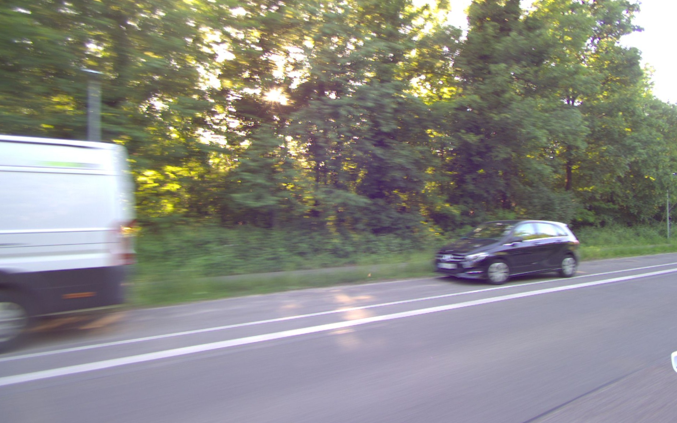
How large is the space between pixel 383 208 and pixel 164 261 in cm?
916

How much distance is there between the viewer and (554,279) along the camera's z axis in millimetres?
9003

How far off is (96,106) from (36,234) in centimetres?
709

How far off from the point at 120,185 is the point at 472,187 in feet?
55.9

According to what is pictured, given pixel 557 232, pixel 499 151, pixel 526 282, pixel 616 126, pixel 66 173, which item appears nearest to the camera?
pixel 66 173

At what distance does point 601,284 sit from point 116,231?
9736 millimetres

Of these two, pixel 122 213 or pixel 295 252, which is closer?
pixel 122 213

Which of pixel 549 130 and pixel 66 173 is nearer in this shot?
pixel 66 173

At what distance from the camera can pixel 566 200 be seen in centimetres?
2135

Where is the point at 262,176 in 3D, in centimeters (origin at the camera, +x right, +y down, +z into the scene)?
(-278, -122, 1318)

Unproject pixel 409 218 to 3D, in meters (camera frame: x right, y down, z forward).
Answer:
(3.24, 0.29, 16.27)

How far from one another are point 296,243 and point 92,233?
342 inches

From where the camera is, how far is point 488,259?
852cm

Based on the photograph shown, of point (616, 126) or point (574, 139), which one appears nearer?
point (574, 139)

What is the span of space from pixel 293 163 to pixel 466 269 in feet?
27.4

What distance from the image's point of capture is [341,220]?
52.8ft

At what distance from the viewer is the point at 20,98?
10322mm

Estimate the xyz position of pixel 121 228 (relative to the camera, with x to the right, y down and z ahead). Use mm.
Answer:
(-2898, 215, 4804)

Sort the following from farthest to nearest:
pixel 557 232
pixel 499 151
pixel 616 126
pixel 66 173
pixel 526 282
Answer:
pixel 616 126 > pixel 499 151 > pixel 557 232 > pixel 526 282 > pixel 66 173

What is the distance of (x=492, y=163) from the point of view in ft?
59.7

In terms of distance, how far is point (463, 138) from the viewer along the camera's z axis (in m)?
16.9

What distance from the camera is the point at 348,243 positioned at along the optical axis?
14.2m

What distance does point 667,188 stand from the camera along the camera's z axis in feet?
91.1
